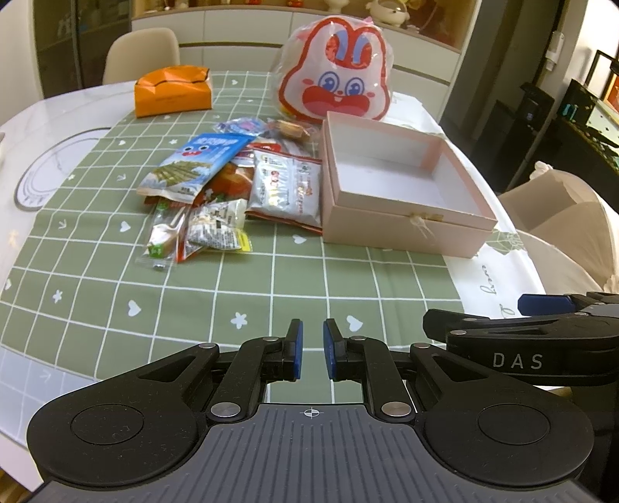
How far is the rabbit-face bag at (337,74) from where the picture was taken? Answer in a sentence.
Looking through the camera, the rabbit-face bag at (337,74) is about 0.411 meters away.
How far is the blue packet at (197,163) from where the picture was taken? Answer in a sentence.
Looking through the camera, the blue packet at (197,163) is about 0.308 meters away.
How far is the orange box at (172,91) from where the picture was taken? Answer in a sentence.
Looking through the camera, the orange box at (172,91) is about 0.435 meters away.
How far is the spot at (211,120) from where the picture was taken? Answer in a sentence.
Looking through the camera, the spot at (211,120) is about 0.463 meters away.
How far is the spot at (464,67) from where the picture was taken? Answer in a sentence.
Looking through the camera, the spot at (464,67) is about 2.226 meters away.
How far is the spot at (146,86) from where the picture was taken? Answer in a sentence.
Looking through the camera, the spot at (146,86) is about 0.413 meters away.
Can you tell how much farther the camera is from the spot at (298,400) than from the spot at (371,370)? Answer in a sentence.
The depth of the spot at (298,400) minus the depth of the spot at (371,370) comes out to 0.126 meters.
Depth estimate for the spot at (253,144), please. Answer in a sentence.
Looking through the camera, the spot at (253,144) is about 0.364 meters away.
